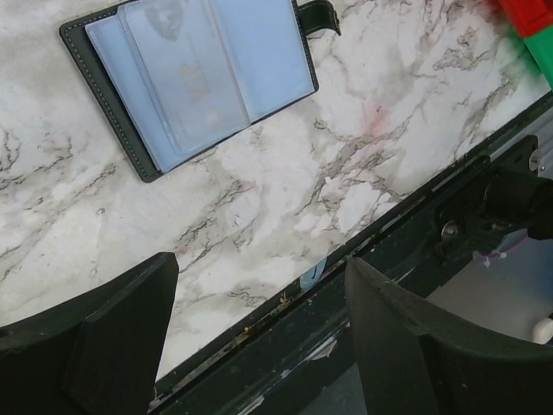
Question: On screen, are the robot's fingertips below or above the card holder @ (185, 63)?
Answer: In the image, the robot's fingertips are below the card holder @ (185, 63).

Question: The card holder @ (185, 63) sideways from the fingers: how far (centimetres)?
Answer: 5.1 cm to the left, approximately.

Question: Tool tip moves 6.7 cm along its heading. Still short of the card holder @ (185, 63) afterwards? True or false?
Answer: true

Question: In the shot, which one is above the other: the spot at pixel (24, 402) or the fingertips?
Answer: In the shot, the fingertips are above the spot at pixel (24, 402).

